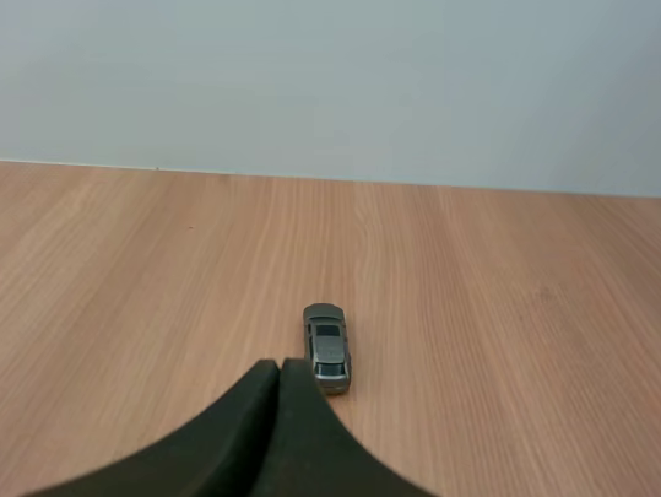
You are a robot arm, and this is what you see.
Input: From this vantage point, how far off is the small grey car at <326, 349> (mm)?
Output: approx. 269mm
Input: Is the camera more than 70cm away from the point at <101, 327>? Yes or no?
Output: no
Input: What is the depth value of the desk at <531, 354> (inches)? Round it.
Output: approx. 12in
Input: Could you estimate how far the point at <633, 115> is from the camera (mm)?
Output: approx. 437mm
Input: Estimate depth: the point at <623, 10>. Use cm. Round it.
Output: approx. 39cm
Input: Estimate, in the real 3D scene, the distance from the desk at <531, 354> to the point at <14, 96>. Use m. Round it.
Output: approx. 0.50m
